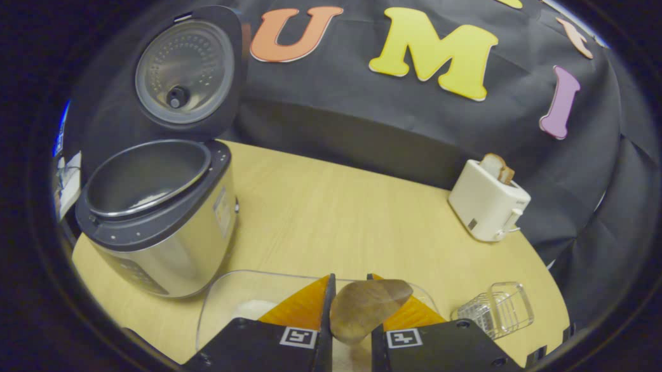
How much extra depth does the surface at (462, 150) have over the surface at (250, 317)? Use a full sentence. Answer: The additional distance from the camera to the surface at (462, 150), beyond the surface at (250, 317), is 35.2 cm.
How much extra depth does the surface at (314, 102) have over the surface at (348, 231)? Use a full sentence. Answer: The additional distance from the camera to the surface at (314, 102), beyond the surface at (348, 231), is 21.4 cm.
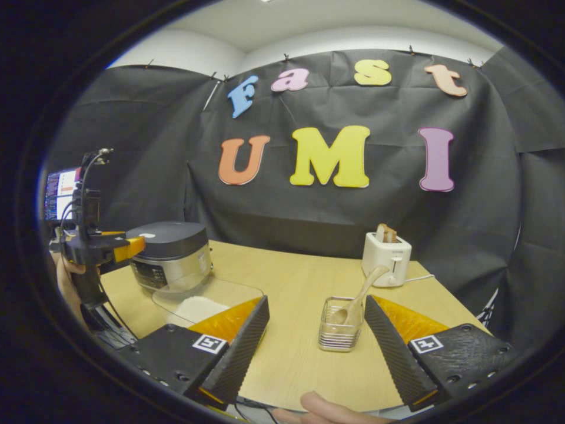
How much extra depth does the surface at (316, 314) have over the surface at (319, 357)? Use a full sentence. Answer: The additional distance from the camera to the surface at (316, 314), beyond the surface at (319, 357), is 15.3 cm.
How much extra depth does the surface at (232, 249) have over the surface at (424, 165)? Use a full sentence. Answer: The additional distance from the camera to the surface at (232, 249), beyond the surface at (424, 165), is 33.4 cm.
